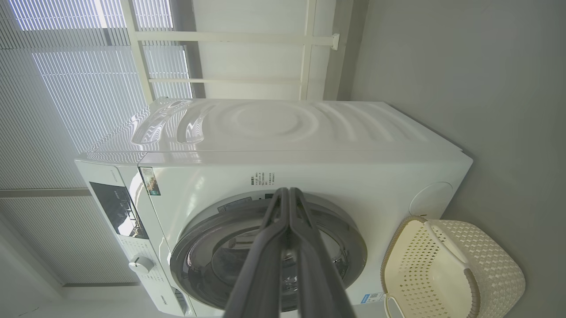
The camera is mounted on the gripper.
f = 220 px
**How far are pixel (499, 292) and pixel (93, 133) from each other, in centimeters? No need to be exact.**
220 cm

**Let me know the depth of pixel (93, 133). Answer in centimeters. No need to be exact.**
156 cm

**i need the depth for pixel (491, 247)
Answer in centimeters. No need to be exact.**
43 cm

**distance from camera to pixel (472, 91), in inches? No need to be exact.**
20 in

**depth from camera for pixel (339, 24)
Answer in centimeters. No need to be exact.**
120 cm

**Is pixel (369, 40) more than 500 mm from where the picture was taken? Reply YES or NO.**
YES

